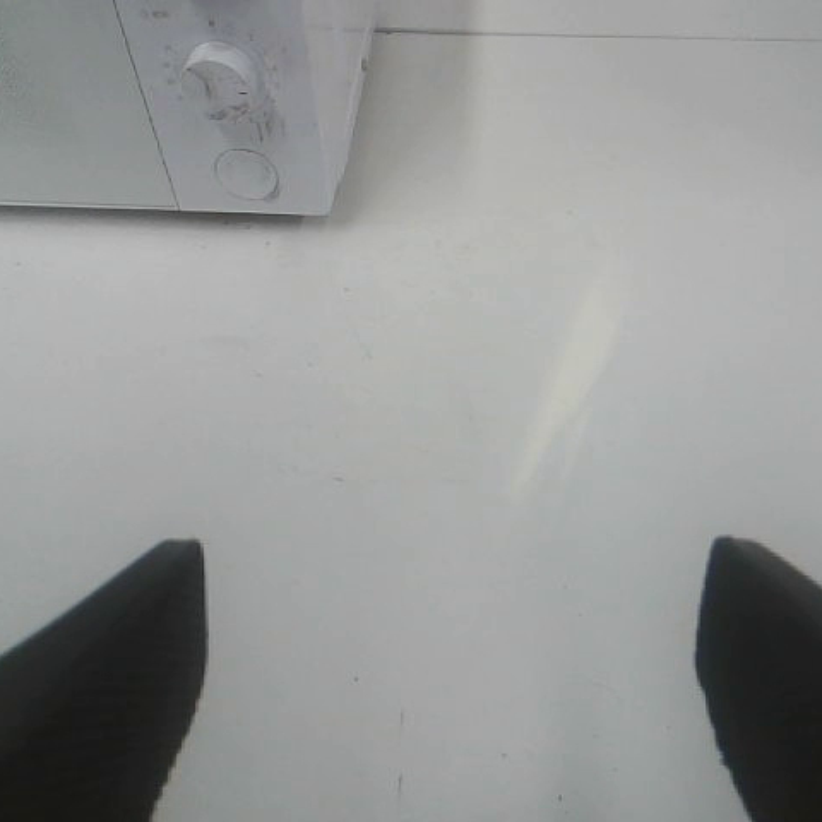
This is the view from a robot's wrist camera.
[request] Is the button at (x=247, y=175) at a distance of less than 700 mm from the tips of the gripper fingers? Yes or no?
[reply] Yes
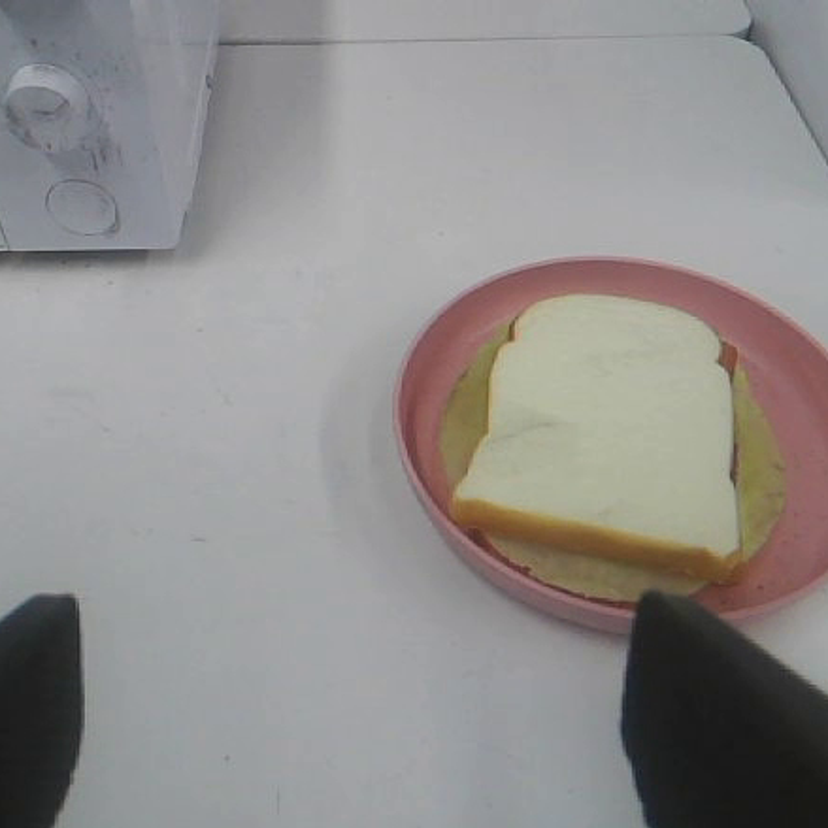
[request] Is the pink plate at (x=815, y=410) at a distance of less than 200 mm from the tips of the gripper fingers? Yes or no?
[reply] No
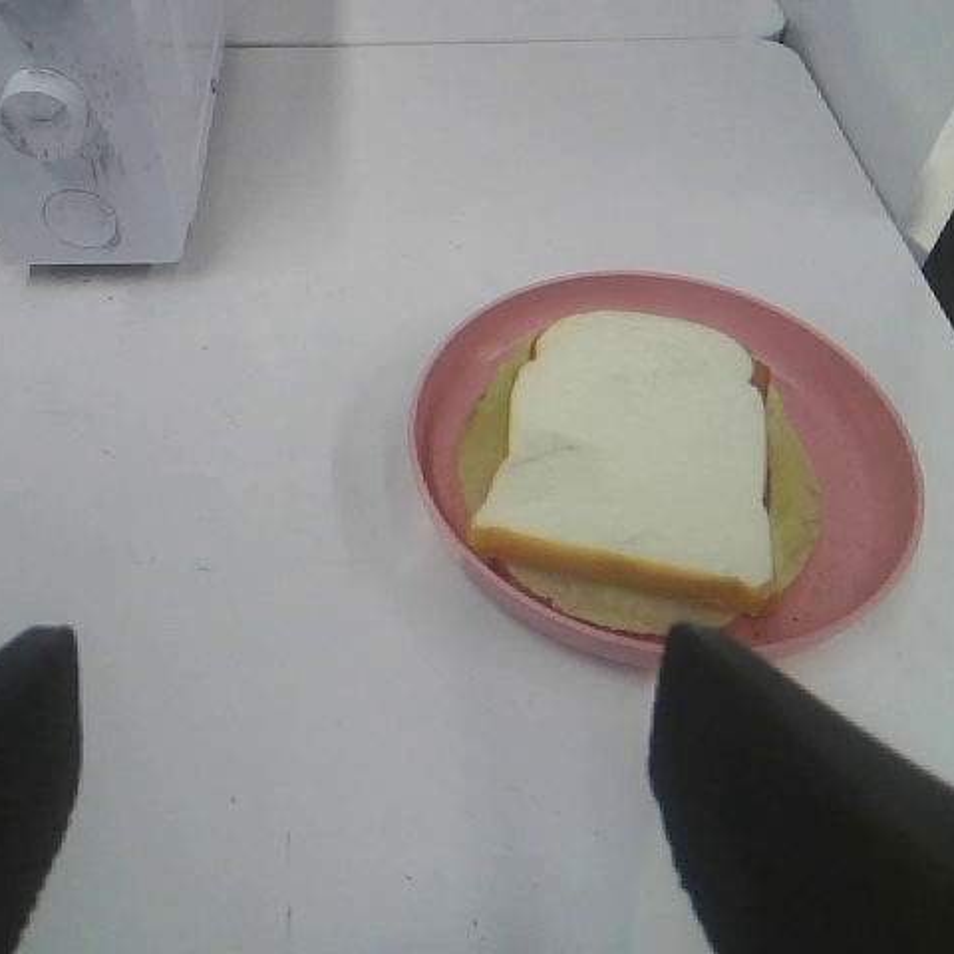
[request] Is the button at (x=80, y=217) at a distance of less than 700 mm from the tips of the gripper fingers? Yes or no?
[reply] Yes
